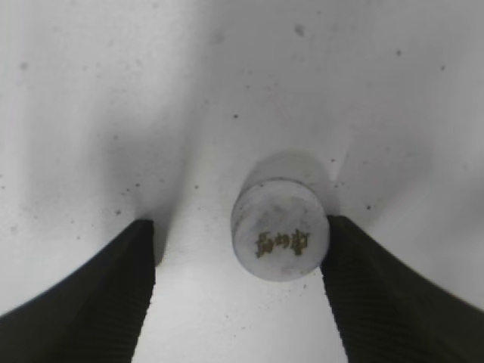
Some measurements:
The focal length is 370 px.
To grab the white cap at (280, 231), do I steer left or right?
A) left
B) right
B
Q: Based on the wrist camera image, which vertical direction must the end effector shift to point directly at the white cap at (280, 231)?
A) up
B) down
A
